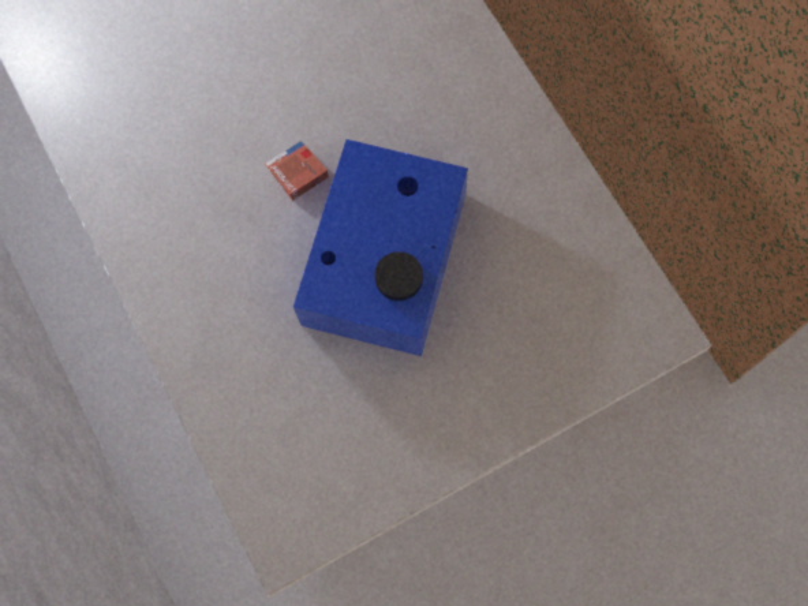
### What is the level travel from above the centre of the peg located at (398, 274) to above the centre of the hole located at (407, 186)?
0.109 m

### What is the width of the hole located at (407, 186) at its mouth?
0.024 m

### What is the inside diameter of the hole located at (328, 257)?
0.017 m

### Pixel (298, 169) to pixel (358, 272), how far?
0.181 m

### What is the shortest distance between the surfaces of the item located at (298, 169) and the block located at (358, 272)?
0.022 m

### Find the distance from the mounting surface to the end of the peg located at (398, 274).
0.014 m

